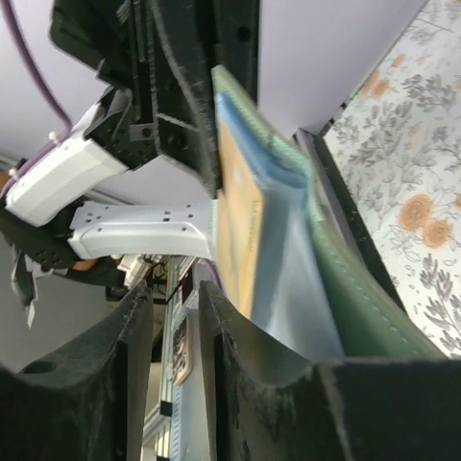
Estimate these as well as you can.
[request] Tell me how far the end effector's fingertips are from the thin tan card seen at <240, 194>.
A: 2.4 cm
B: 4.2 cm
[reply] B: 4.2 cm
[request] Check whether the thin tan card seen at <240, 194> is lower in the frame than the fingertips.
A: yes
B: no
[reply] B: no
